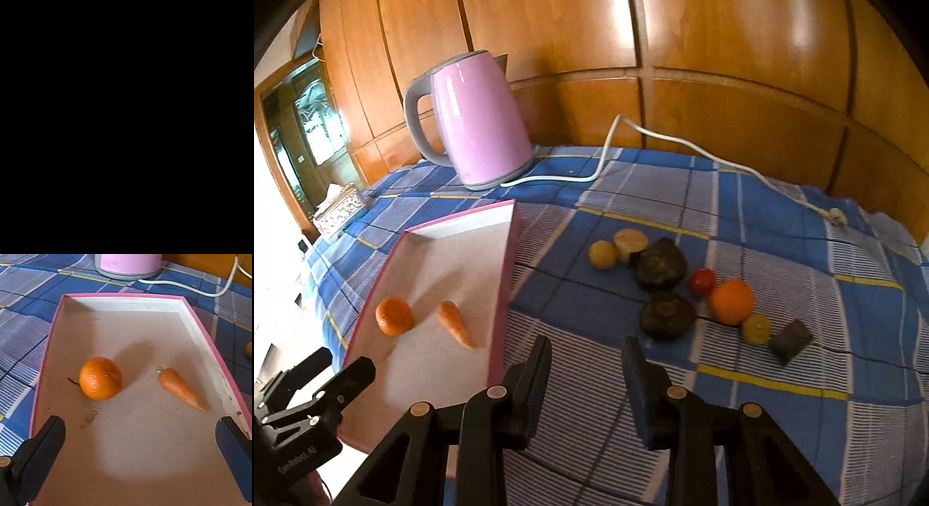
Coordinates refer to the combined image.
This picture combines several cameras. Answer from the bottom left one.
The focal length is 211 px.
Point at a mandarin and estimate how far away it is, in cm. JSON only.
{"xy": [100, 377], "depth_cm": 17.8}
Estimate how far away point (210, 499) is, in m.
0.140
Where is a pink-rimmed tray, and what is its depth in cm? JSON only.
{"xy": [213, 346], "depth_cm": 24.0}
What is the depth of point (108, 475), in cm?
15.0
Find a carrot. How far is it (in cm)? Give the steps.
Pixel: (181, 389)
Opposite edges: (160, 369), (196, 408)
Size in the image = √((196 - 160)² + (408 - 369)²) = 53 px
True size ≈ 5.6 cm
Depth = focal length · true size / size in the image = 211 · 5.6 / 53 = 22.3 cm
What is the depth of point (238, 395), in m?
0.189
